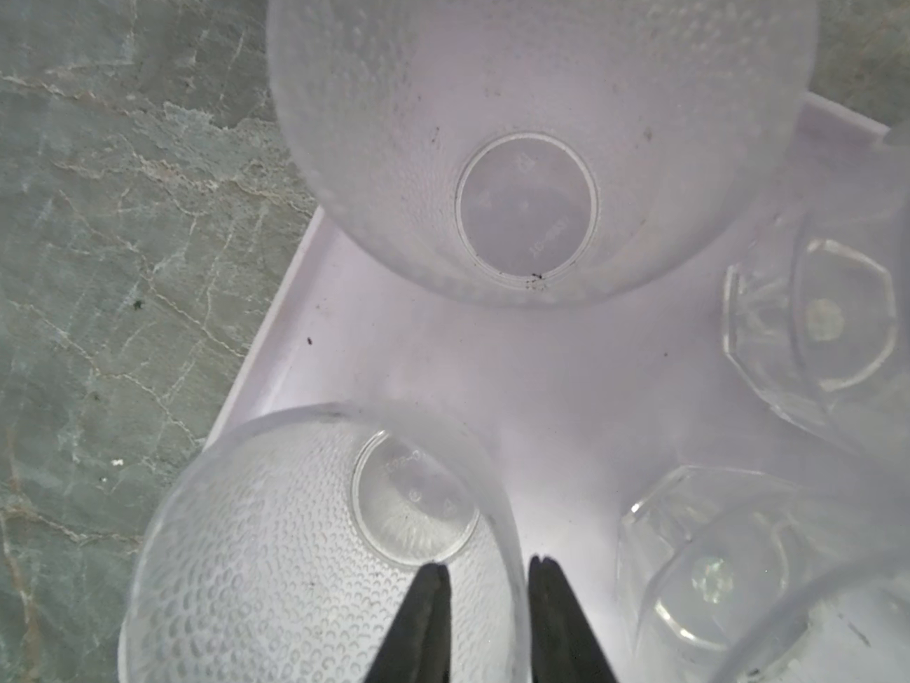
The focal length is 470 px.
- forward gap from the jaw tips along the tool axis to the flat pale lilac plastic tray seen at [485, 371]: 0.075 m
